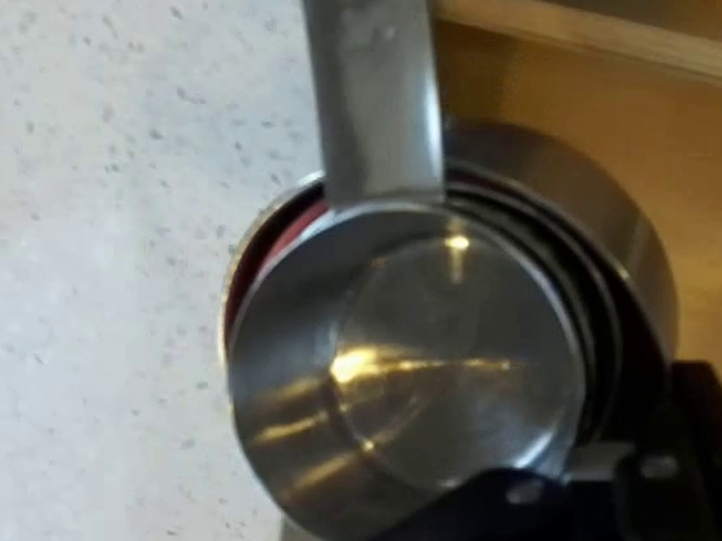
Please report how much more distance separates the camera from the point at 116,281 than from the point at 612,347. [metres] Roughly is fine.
0.15 meters
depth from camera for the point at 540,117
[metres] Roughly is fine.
0.39 meters
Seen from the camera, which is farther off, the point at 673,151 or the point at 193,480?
the point at 673,151
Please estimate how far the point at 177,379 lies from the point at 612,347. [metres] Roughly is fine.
0.19 meters
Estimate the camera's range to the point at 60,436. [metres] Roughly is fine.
0.34 meters
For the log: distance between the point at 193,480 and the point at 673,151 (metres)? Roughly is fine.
0.22 meters
